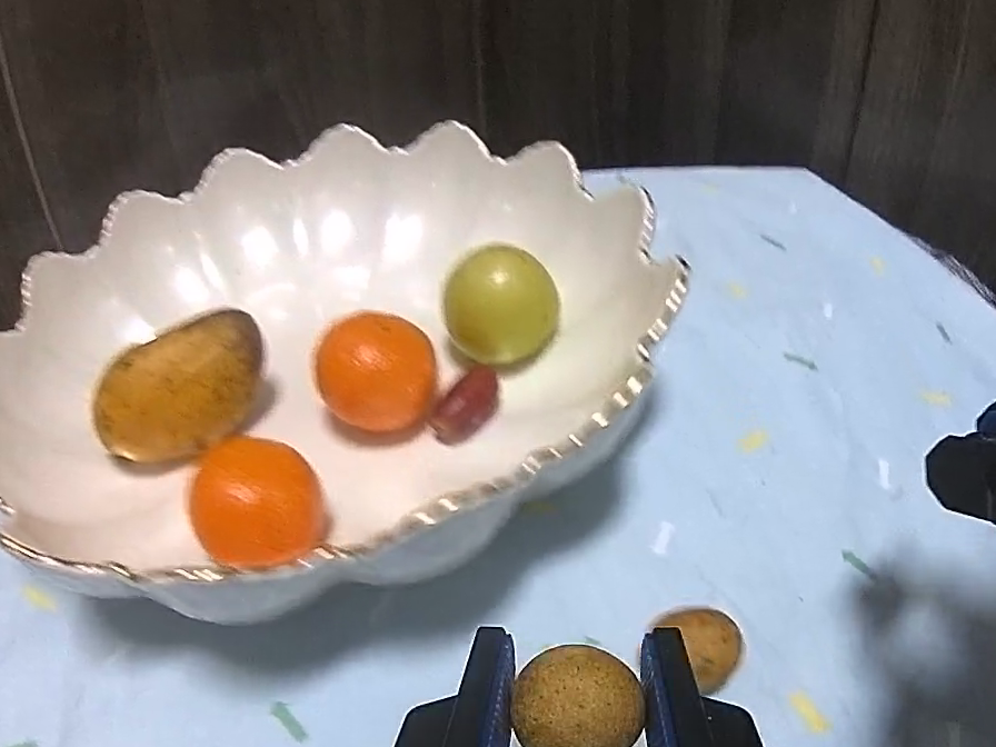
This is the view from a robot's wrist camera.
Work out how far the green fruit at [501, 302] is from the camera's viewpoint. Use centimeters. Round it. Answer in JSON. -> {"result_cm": 25}
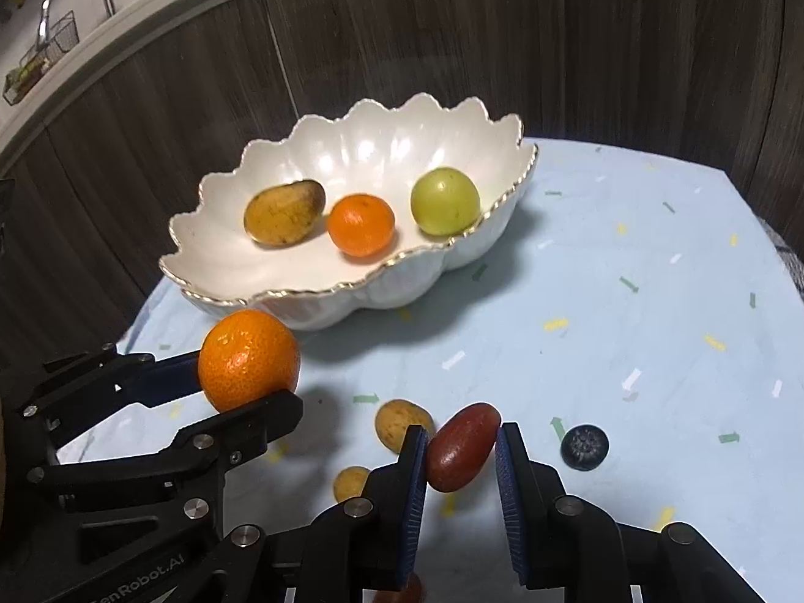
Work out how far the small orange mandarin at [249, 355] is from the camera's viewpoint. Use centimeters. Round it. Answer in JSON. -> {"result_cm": 12}
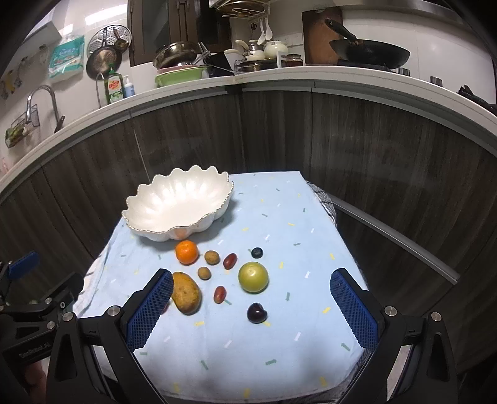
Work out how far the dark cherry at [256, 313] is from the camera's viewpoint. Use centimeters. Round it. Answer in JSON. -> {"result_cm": 24}
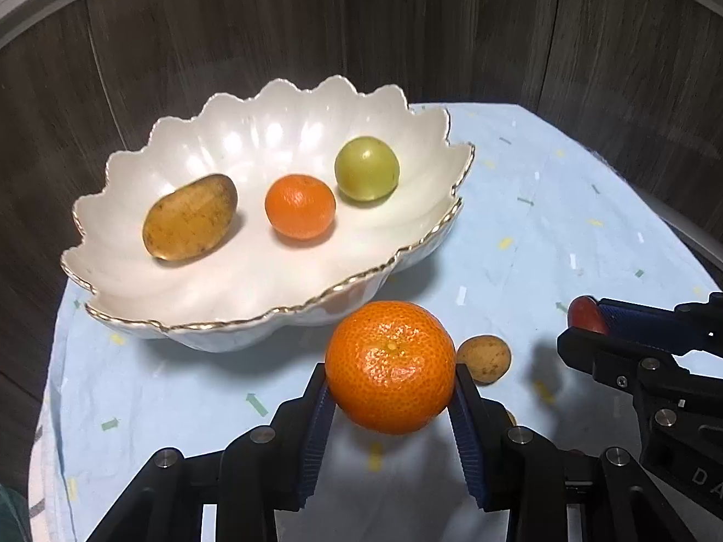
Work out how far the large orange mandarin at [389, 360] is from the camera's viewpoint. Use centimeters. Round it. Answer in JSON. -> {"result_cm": 10}
